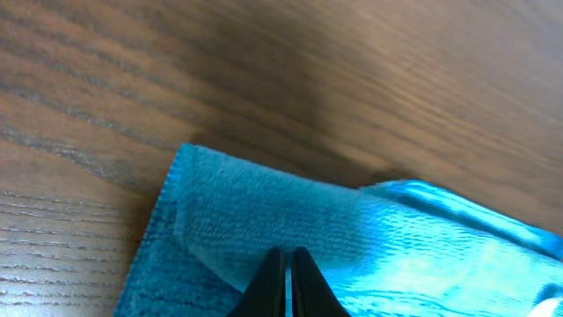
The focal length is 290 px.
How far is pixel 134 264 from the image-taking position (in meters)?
0.10

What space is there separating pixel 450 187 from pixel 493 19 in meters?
0.15

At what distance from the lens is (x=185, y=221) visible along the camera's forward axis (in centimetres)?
11.1

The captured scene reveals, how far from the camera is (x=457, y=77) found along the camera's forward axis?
20.3cm

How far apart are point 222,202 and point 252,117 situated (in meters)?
0.04

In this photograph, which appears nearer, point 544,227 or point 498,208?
point 498,208

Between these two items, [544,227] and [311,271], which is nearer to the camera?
[311,271]

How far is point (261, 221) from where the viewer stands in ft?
0.39

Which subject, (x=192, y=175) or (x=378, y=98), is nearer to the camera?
(x=192, y=175)

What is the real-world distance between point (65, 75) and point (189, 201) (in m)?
0.06

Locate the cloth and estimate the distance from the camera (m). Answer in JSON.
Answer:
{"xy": [263, 211], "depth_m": 0.120}

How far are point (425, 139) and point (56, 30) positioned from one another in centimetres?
19.3

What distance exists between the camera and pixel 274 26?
14.2cm

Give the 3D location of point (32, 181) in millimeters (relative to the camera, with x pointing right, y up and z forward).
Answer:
(-85, -8, 95)

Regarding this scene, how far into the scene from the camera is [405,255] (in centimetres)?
14.5

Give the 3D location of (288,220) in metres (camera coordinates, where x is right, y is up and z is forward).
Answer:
(0.002, -0.026, 0.124)

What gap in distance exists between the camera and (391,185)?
16.0 cm

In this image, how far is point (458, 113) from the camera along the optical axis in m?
0.20
